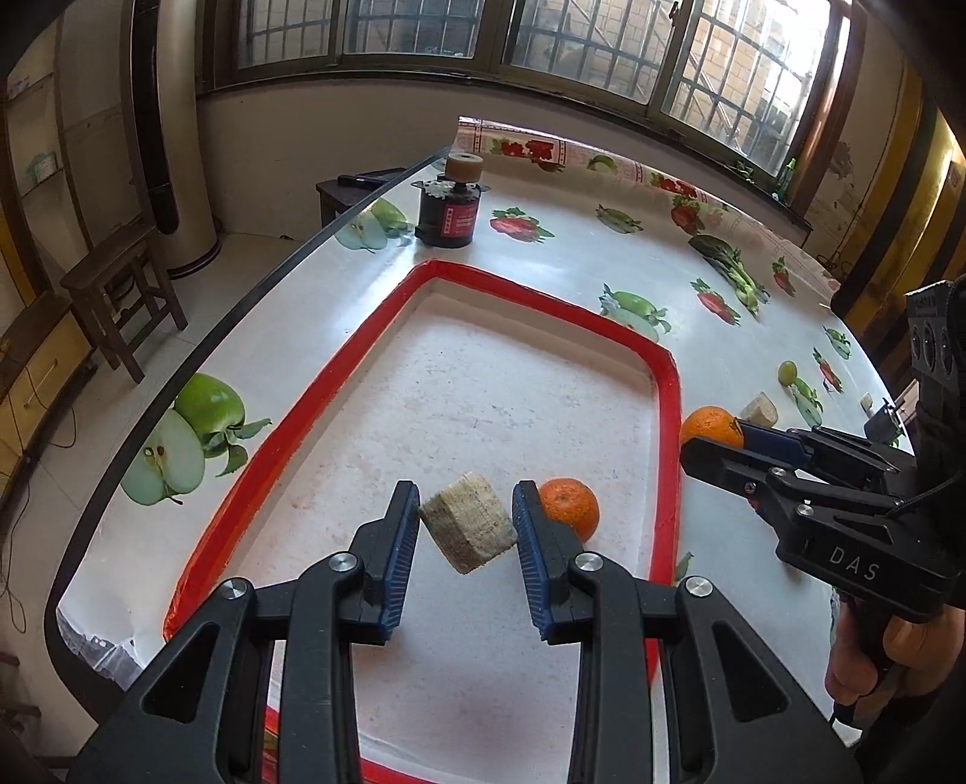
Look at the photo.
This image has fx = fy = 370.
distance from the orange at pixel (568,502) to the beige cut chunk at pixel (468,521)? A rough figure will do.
8 cm
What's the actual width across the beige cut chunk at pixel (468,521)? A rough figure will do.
2 cm
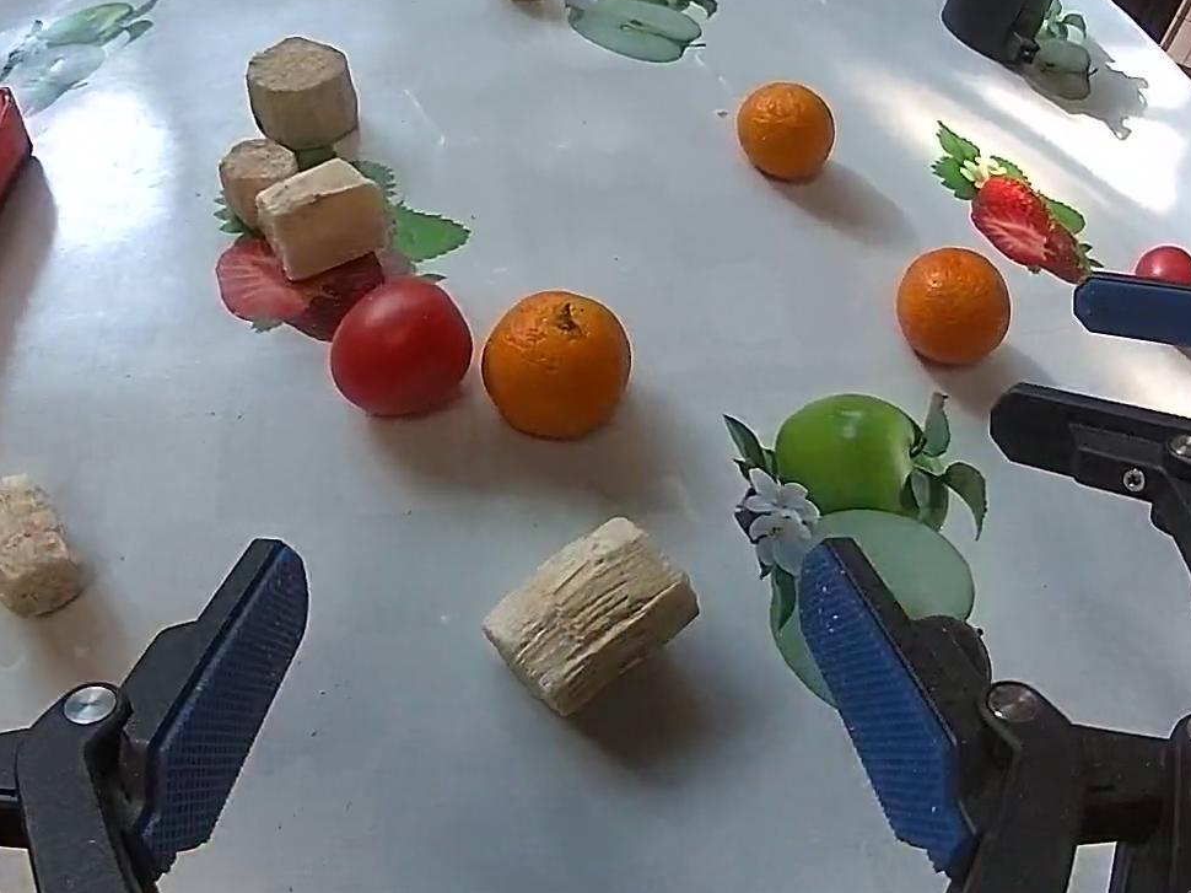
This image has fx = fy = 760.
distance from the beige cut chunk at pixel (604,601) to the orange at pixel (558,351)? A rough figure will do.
6 cm
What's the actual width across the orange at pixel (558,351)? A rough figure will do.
3 cm
